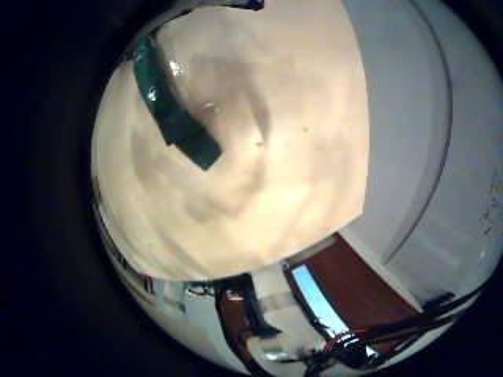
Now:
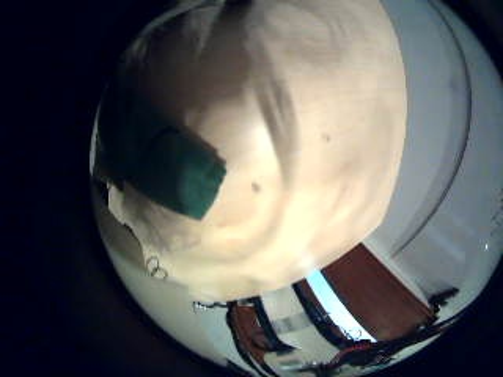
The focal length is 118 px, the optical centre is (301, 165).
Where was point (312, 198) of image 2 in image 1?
[296, 164]
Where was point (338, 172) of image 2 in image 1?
[312, 151]
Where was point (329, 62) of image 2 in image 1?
[307, 94]
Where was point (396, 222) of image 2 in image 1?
[386, 228]
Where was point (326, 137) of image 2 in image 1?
[304, 128]
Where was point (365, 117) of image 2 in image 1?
[328, 122]
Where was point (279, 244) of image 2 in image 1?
[274, 197]
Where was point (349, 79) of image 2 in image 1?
[318, 102]
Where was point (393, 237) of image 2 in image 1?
[384, 244]
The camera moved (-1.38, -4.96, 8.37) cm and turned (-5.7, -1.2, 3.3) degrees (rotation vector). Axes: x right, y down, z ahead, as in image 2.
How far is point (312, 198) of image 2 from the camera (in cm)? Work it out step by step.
Match in image 1: (296, 164)
Lens distortion: small
Without the rotation = (296, 164) rotated by (5.7, 1.2, -3.3) degrees = (298, 152)
Disparity in y = 152 - 198 = -46 px
Pixels from centre = 152 - 165 = -13 px
Depth = (focal length * move down - pixels from centre * move ahead) / disparity = (118 * (-4.96) - (-13) * 8.37) / (-46) = (-585.28 - (-108.81)) / (-46) = -476.47 / (-46) = 10.4 cm
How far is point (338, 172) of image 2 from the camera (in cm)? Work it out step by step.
Match in image 1: (312, 151)
Lens distortion: small
Without the rotation = (312, 151) rotated by (5.7, 1.2, -3.3) degrees = (314, 138)
Disparity in y = 138 - 172 = -34 px
Pixels from centre = 138 - 165 = -27 px
Depth = (focal length * move down - pixels from centre * move ahead) / disparity = (118 * (-4.96) - (-27) * 8.37) / (-34) = (-585.28 - (-225.99)) / (-34) = -359.29 / (-34) = 10.6 cm
